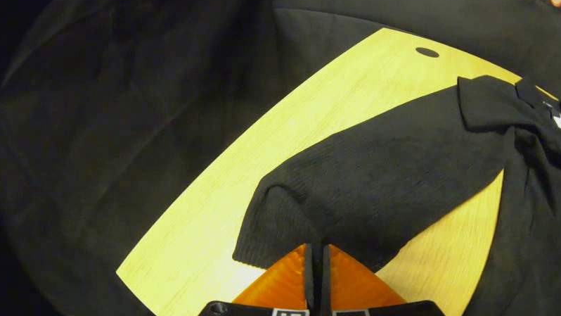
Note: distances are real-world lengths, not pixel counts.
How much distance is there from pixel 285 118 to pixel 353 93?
9.4 cm

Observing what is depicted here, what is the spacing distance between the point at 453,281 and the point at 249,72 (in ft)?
2.578

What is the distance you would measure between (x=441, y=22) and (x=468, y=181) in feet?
1.985

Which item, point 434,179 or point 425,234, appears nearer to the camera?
point 425,234

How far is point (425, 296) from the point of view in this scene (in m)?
0.095

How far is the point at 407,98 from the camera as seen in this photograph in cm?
23.4

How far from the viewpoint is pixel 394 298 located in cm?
6.8

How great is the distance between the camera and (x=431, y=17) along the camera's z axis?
0.407m

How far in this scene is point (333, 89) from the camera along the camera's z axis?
0.841ft

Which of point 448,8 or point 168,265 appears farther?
point 448,8

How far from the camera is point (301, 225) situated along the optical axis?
0.145 metres

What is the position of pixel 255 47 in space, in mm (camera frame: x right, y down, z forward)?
(-104, -431, 686)

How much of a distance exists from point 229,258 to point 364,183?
4.65 inches

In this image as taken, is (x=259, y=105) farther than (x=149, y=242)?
Yes

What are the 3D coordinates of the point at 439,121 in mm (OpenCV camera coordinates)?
(172, -46, 195)

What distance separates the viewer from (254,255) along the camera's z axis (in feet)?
0.447

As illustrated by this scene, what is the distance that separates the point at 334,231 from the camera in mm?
141

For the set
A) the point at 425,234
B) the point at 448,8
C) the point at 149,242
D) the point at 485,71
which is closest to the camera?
the point at 425,234

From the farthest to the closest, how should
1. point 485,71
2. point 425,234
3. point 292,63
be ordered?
point 292,63 > point 485,71 > point 425,234

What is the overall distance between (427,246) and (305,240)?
0.287 ft

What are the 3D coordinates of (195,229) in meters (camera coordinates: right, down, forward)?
(-0.067, 0.061, 0.155)

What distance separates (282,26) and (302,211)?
823 millimetres

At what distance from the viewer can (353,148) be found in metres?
0.184
